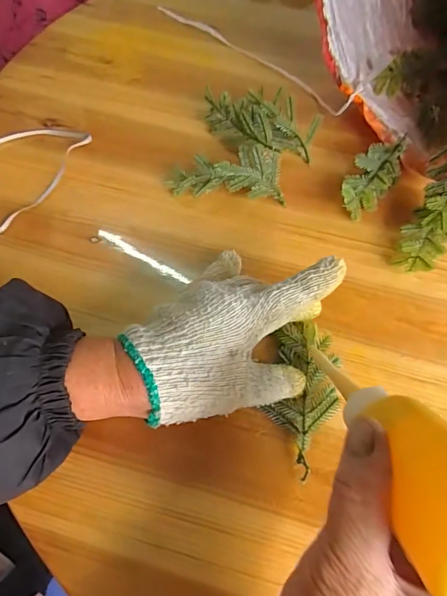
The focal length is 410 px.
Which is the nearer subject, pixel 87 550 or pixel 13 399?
pixel 13 399

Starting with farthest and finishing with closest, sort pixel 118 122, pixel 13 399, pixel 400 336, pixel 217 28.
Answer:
pixel 217 28 → pixel 118 122 → pixel 400 336 → pixel 13 399

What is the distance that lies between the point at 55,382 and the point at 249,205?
0.26m

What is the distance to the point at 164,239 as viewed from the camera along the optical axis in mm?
403

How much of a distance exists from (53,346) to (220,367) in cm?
10.6

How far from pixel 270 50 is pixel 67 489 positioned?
61.5 cm

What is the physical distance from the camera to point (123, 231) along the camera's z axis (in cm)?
40.5

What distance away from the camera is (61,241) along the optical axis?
1.281 ft

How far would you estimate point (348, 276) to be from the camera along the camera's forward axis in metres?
0.38

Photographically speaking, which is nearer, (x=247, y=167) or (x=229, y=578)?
(x=229, y=578)

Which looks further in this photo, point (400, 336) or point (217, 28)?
point (217, 28)

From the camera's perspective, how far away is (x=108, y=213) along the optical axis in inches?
16.31

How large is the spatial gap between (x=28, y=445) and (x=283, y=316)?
17.9cm

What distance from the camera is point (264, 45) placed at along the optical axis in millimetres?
613

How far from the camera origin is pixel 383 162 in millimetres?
440

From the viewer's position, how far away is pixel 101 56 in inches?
22.22

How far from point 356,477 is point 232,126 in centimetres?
40.8

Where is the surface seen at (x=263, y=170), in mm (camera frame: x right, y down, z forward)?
(41, -131, 425)

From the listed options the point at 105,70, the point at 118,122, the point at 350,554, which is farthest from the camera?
the point at 105,70

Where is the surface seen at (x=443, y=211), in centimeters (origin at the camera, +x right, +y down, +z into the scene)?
(21.1, -8.3, 39.8)

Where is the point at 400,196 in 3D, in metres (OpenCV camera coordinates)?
(0.193, -0.110, 0.450)

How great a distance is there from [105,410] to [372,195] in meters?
0.34

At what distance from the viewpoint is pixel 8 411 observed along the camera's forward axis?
228mm
